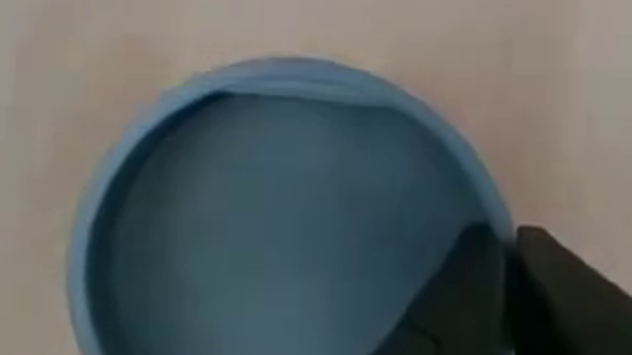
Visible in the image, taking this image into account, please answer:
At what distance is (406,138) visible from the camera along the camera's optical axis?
0.107m

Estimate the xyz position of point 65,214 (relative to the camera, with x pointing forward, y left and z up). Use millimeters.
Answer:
(166, 53, -8)

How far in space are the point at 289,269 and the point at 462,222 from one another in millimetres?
28

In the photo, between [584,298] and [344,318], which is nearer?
[584,298]

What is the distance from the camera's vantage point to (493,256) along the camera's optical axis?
9.2 centimetres

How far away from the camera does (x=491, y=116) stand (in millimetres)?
148

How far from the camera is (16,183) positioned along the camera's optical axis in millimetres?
167

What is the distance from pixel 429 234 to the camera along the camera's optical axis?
11.0 cm

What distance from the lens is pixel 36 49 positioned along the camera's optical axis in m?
0.163

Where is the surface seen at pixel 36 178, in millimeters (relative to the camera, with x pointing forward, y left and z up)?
(166, 58, 0)

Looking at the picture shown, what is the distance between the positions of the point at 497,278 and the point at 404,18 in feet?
0.257

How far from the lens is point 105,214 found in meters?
0.114

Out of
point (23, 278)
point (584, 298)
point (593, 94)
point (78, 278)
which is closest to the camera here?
point (584, 298)

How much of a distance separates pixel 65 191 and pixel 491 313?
0.116 metres

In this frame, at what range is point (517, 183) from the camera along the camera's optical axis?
0.149 meters

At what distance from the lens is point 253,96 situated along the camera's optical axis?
109mm

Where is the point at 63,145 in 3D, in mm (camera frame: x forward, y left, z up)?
(164, 53, 7)

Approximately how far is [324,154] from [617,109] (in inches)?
2.82

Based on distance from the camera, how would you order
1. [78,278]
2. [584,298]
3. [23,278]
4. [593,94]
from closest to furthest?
[584,298], [78,278], [593,94], [23,278]

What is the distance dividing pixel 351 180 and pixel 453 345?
4.6 cm

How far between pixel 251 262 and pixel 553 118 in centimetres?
7.2

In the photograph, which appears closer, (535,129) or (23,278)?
(535,129)
